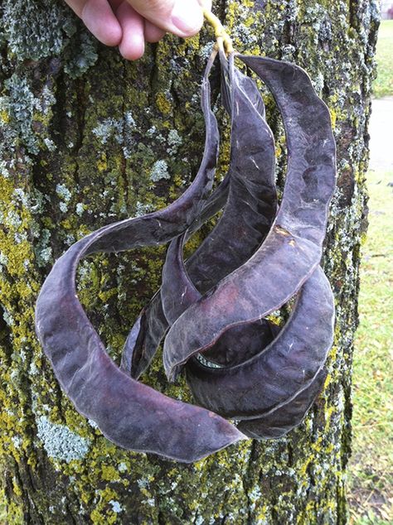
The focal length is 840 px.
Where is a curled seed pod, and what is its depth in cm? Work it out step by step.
Pixel: (89, 354)
Opposite edges: (125, 447), (208, 66)
Span in the image = √((208 − 125)² + (447 − 66)²) = 390 px
Actual span ≈ 21.9 cm
Depth = focal length × actual span / span in the image = 840 × 21.9 / 390 = 47.2 cm
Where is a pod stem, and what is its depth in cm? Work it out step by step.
Pixel: (219, 32)
Opposite edges: (206, 9), (230, 52)
Span in the image = √((230 − 206)² + (52 − 9)²) = 49 px
Actual span ≈ 3.2 cm
Depth = focal length × actual span / span in the image = 840 × 3.2 / 49 = 54.9 cm
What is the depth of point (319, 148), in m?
0.531
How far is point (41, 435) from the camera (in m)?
0.674
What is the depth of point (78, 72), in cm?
56.7
